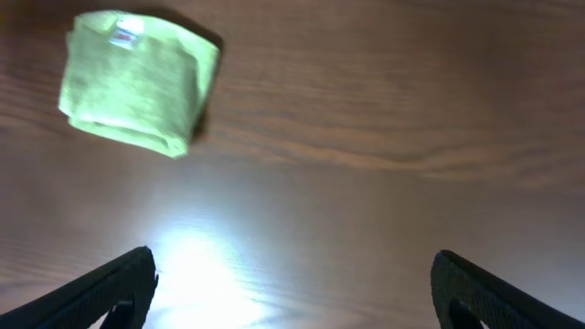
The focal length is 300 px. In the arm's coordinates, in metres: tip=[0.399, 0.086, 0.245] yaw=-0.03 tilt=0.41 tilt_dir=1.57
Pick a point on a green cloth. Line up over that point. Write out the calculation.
Green cloth: at (134, 90)
Where the gripper would land: (293, 188)
Offset right in the image ≈ -0.162 m
Offset up in the image ≈ 0.103 m
Image right, in the arm's axes = (cos(yaw), sin(yaw)) = (cos(-0.03), sin(-0.03)) = (1.000, -0.030)
Image up, in the arm's axes = (-sin(yaw), cos(yaw)) = (0.030, 1.000)
Move = offset right × image right + offset up × image up = -0.162 × (1.000, -0.030) + 0.103 × (0.030, 1.000) = (-0.159, 0.108) m
New position = tip + move = (0.399, 0.086) + (-0.159, 0.108) = (0.240, 0.194) m
Length of the move = √((-0.159)² + 0.108²) = 0.192 m
Lined up before moving (within 0.02 m)? 0.192 ≥ 0.02, so no
